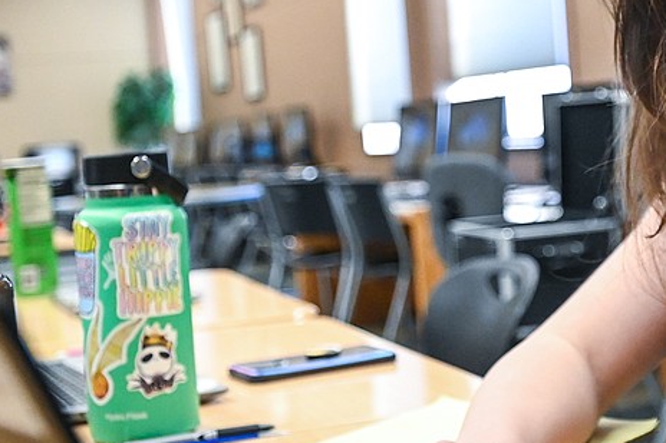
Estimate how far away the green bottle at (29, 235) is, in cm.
233.6
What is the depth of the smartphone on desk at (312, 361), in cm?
150.5
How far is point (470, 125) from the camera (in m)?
5.152
